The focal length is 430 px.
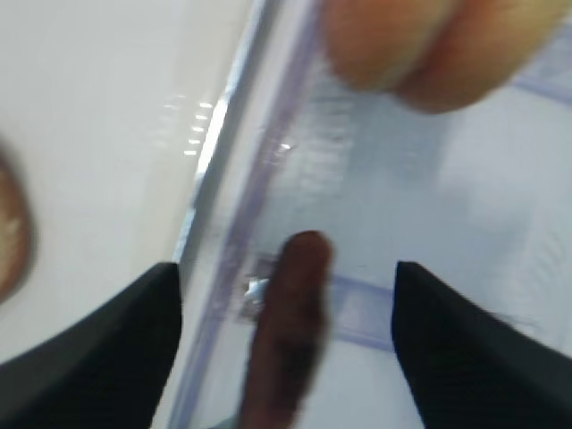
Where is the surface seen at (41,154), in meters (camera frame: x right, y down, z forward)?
(-0.115, -0.022, 0.204)

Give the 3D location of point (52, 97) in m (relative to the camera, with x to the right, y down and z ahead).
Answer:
(-0.107, -0.047, 0.199)

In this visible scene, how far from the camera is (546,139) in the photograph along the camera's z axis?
213mm

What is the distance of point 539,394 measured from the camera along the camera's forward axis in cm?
6.0

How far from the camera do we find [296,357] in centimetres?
14.1

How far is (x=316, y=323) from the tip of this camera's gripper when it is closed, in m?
0.03

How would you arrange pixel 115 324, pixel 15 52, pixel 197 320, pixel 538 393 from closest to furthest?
1. pixel 538 393
2. pixel 115 324
3. pixel 15 52
4. pixel 197 320

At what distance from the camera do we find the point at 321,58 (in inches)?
7.92

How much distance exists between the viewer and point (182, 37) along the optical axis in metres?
0.20

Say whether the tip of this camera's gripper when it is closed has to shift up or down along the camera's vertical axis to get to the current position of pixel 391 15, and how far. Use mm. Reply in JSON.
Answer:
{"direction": "up", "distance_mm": 74}

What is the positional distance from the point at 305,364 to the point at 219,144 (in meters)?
0.11

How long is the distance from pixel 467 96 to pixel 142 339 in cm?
11.6

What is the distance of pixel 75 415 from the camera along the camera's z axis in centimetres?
6.3

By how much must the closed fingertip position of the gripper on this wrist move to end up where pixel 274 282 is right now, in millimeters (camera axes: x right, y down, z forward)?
(-4, 4, 31)

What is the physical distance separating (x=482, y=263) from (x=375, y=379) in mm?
84

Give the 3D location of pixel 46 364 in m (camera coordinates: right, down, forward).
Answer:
(-0.038, 0.026, 0.069)

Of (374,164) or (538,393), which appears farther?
(374,164)

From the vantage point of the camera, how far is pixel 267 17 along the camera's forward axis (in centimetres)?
19.8

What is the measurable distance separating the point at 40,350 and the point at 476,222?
202mm

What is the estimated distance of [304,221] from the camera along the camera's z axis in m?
0.22

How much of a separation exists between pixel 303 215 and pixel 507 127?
0.11 meters

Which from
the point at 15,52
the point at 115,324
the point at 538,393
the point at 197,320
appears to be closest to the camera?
the point at 538,393

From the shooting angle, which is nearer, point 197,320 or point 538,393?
point 538,393

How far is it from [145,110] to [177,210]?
0.05m

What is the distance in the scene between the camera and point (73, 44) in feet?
0.64

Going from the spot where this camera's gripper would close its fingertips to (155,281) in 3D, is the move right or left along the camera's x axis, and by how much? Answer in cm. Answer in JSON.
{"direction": "left", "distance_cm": 3.1}

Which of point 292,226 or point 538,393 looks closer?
point 538,393
